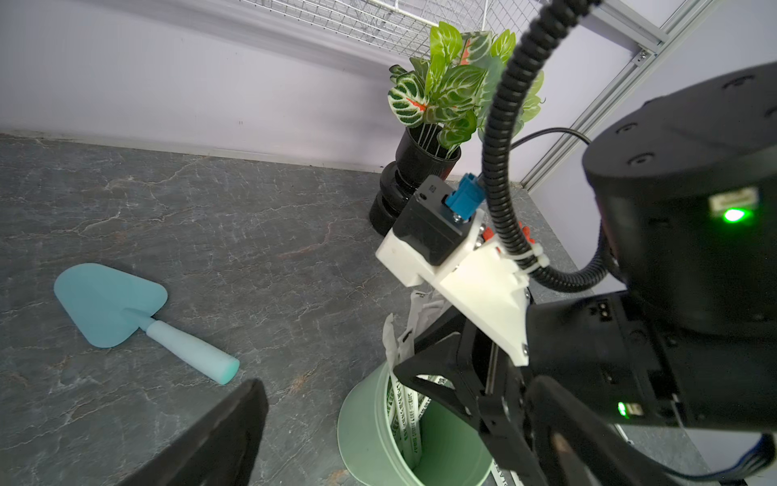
Query: From the wrist camera's point of view, how high or low is the mint-green cup seen at (378, 458) relative to the gripper's aim? Answer in a sentence.
Result: The up/down offset of the mint-green cup seen at (378, 458) from the tool axis, in the gripper frame, is 15.8 cm down.
Query: How much space is there between your fingertips and the teal trowel seen at (111, 301)? Answer in a sentence.
Result: The teal trowel seen at (111, 301) lies roughly 36.9 cm from the fingertips.
Query: how much further forward from the fingertips to the mint-green cup seen at (378, 458)
Answer in a sentence.
Result: The forward offset of the mint-green cup seen at (378, 458) from the gripper's fingertips along the gripper's axis is 6.0 cm.
